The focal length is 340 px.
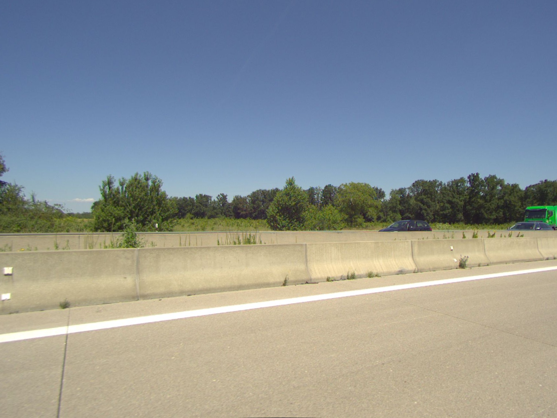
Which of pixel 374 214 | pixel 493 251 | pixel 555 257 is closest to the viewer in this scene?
pixel 493 251

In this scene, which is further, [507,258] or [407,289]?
[507,258]

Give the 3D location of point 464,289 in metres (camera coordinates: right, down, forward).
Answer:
(3.72, 1.55, 6.81)

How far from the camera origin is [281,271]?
285 inches

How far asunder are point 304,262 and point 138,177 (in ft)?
79.7

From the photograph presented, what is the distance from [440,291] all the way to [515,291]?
1.53 m

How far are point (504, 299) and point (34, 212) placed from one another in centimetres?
3256

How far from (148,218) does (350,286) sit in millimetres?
25892

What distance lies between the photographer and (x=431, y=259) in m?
9.71

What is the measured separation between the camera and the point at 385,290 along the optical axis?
6.63 metres

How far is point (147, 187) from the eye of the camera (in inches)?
1191

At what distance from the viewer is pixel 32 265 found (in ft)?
17.2

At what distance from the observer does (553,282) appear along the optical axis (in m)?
7.66

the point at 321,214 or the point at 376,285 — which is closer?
the point at 376,285

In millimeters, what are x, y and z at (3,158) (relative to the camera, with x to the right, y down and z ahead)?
(-21805, -3853, 27496)

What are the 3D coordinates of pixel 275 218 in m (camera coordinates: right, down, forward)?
(-0.31, 0.94, 36.30)

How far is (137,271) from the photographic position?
5.94 meters

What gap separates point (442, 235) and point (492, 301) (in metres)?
5.40

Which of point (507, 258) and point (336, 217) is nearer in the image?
point (507, 258)

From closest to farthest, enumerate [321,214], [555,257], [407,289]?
[407,289] → [555,257] → [321,214]

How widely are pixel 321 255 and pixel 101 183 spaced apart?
83.8 ft

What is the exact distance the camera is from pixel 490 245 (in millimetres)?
11410

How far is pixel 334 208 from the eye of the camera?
38522 mm
